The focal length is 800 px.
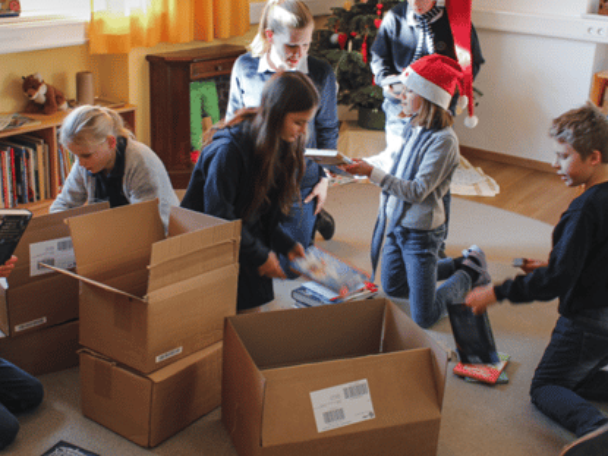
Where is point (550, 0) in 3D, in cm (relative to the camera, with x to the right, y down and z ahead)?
(154, -142, 496)

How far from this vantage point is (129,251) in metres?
2.47

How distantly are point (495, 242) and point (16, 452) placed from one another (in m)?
2.60

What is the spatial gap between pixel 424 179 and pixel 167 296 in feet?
3.96

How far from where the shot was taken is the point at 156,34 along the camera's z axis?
4157 mm

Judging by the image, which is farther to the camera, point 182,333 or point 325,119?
point 325,119

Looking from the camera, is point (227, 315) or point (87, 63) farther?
point (87, 63)

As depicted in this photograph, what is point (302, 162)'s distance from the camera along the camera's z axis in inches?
102

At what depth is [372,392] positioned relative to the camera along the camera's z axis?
221 centimetres

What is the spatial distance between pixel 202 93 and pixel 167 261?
243 cm

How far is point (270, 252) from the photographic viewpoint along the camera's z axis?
2.63 metres

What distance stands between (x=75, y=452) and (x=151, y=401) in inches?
11.0

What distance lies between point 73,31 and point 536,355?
2.65m

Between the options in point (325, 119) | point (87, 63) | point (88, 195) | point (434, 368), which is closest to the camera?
point (434, 368)

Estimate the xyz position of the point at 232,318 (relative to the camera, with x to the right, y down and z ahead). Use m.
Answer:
(-0.21, 0.27, 2.36)

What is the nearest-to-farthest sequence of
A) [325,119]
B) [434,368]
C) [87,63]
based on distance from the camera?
[434,368] < [325,119] < [87,63]

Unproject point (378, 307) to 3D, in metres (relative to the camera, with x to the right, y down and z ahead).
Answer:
(0.24, 0.25, 2.53)

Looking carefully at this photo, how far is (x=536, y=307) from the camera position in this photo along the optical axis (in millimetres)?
3414

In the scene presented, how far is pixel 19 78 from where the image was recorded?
3935mm

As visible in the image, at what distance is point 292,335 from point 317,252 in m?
0.70

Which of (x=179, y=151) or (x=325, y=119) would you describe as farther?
(x=179, y=151)

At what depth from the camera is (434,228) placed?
3.11 meters

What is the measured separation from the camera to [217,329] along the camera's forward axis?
8.15ft
